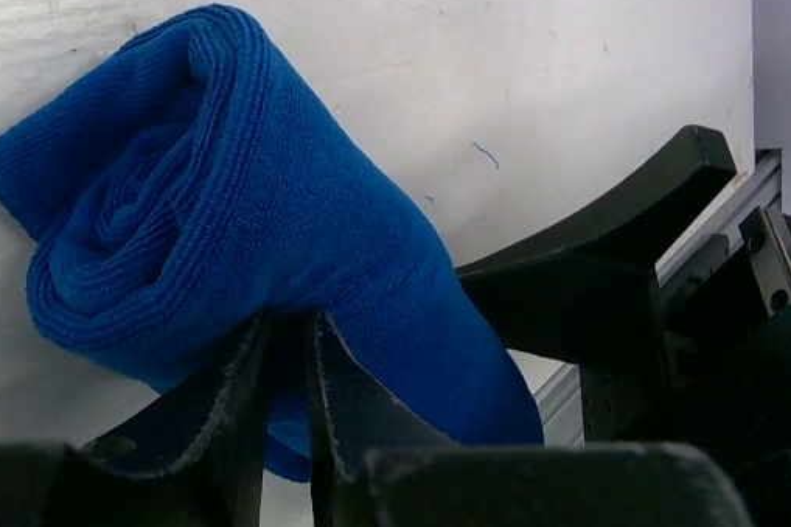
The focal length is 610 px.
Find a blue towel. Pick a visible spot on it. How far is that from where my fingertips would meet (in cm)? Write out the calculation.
Where the fingertips would meet: at (288, 318), depth ≈ 14.8 cm
Blue towel: at (190, 193), depth ≈ 11.8 cm
Ahead = object depth - fingertip depth = 11.8 - 14.8 = -3.0 cm
Right of the fingertips ≈ -1.7 cm
Down from the fingertips ≈ -2.9 cm
Total distance = √(ahead² + right² + down²) = √((-3.0)² + (-1.7)² + (-2.9)²) = 4.5 cm
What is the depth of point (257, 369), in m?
0.113
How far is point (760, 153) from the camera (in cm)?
62.5
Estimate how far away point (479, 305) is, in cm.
21.5
